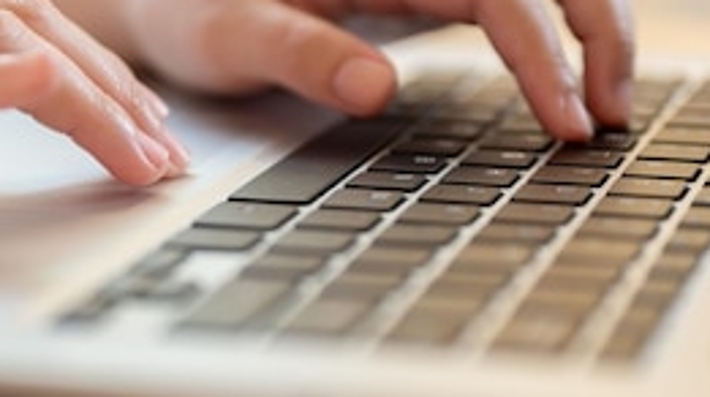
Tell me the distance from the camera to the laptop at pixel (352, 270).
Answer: 48.9 cm.
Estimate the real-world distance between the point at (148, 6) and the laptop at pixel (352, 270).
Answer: 25.0 cm.
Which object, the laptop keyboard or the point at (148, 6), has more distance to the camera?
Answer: The point at (148, 6).
